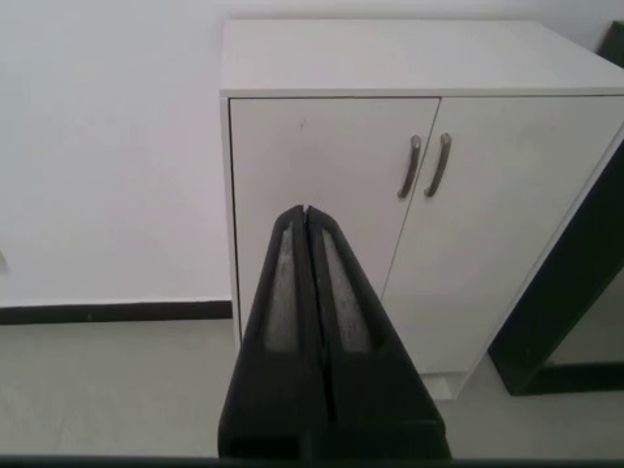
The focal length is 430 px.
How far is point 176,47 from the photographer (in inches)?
29.36

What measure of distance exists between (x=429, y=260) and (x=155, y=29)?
62.4cm

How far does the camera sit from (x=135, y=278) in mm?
1114

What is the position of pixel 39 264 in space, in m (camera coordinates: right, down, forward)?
(-0.703, 0.079, 1.037)

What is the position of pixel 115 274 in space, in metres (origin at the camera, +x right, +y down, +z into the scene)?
(-0.525, 0.109, 1.093)

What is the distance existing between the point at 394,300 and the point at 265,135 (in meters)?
0.444

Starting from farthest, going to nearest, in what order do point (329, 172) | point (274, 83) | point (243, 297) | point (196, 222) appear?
point (196, 222)
point (243, 297)
point (329, 172)
point (274, 83)

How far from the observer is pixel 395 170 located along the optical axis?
2.009ft

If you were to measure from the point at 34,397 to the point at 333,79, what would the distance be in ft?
3.588

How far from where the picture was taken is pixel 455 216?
696mm

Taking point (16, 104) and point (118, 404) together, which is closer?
point (16, 104)

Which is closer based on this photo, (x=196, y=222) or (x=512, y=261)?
(x=512, y=261)

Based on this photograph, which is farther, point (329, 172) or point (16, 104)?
point (16, 104)

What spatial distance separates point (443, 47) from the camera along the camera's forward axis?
2.145 feet

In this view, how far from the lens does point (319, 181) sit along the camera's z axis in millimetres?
598

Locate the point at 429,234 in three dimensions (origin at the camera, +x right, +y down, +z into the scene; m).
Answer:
(0.190, 0.001, 0.717)

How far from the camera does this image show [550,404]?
1.205 m

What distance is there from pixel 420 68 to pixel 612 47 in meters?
0.521

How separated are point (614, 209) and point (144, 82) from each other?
91.1 centimetres

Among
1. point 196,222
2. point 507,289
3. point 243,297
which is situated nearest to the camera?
point 243,297

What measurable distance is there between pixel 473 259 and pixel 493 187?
0.158m

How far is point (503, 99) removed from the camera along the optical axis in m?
0.561

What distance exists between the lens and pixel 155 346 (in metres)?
1.169
